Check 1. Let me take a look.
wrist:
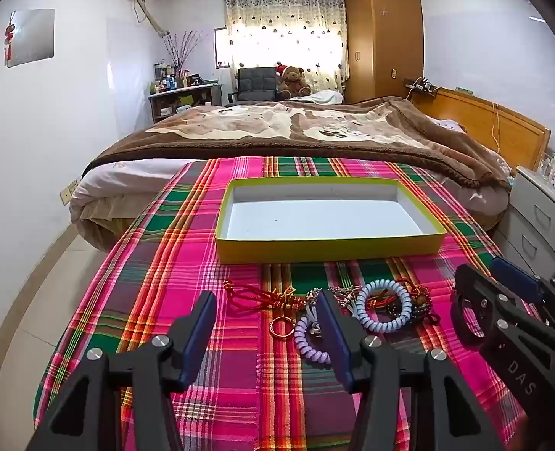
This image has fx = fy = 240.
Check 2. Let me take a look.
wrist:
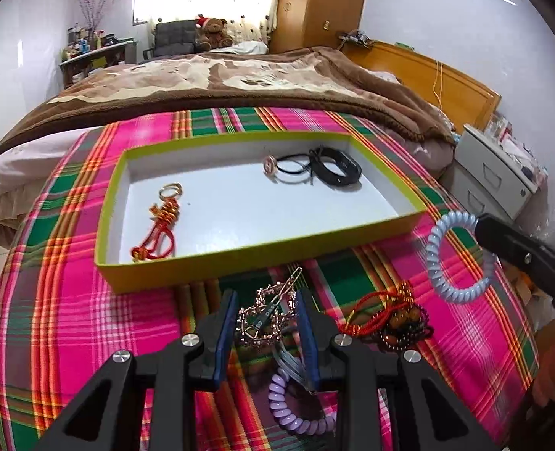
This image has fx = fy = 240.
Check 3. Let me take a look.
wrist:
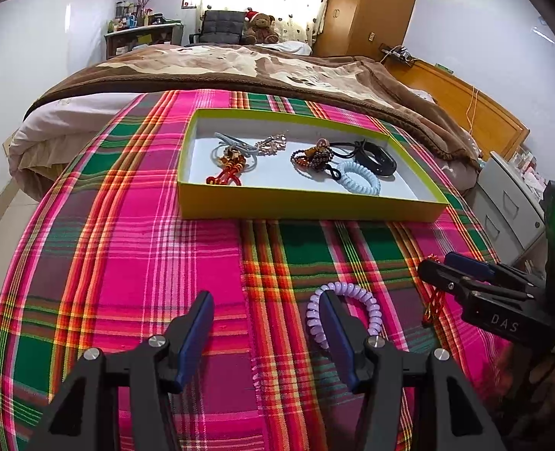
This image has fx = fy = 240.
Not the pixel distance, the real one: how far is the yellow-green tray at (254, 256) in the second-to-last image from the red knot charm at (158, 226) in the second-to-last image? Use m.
0.08 m
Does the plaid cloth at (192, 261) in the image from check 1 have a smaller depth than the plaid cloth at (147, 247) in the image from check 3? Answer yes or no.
No
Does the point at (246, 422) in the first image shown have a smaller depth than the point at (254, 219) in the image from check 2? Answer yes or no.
Yes
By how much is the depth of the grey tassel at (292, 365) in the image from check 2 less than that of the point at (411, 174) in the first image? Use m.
0.35 m
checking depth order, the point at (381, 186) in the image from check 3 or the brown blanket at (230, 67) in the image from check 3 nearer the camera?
The point at (381, 186) in the image from check 3
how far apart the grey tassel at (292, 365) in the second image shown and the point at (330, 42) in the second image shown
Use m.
2.24 m
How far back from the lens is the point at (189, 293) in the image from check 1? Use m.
0.21 m
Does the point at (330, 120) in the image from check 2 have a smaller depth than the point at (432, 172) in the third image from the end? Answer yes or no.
Yes
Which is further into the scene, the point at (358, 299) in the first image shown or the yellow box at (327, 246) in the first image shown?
The yellow box at (327, 246) in the first image shown
